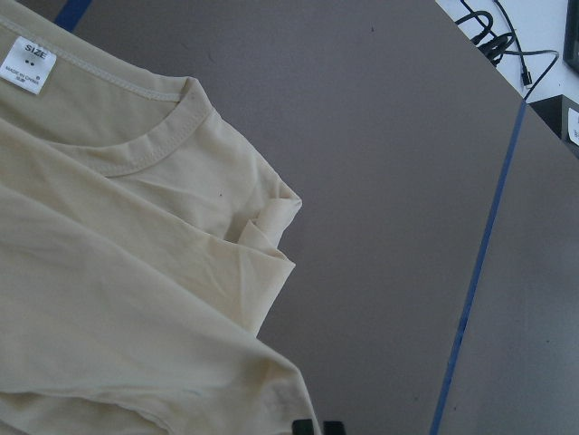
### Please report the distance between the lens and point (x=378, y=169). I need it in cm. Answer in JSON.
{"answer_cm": 36.2}

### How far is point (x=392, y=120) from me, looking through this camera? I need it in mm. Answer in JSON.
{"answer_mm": 373}

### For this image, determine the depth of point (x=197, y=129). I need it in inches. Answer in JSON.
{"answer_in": 10.7}

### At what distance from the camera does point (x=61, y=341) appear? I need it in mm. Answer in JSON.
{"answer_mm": 198}

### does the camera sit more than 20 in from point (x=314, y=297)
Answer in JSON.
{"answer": false}

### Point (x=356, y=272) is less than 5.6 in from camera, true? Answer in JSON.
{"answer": false}

